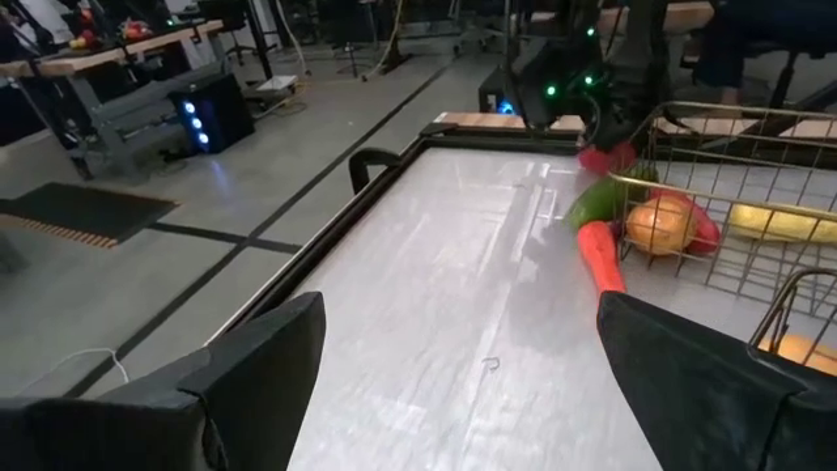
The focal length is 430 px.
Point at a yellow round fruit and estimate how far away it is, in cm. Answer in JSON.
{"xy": [661, 226], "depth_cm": 44.9}
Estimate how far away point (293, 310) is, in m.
0.093
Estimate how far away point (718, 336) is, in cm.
7.8
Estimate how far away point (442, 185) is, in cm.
67.9
